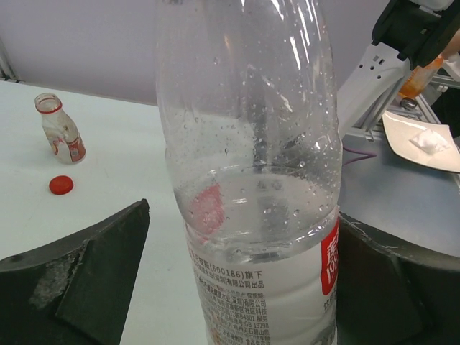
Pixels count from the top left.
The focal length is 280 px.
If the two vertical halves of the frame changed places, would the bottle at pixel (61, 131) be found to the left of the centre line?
no

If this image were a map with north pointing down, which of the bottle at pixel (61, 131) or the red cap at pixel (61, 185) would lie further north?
the red cap

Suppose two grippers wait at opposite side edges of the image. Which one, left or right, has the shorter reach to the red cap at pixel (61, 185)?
left

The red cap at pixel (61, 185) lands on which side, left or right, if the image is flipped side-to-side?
right

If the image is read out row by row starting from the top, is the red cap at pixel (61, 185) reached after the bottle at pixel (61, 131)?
yes

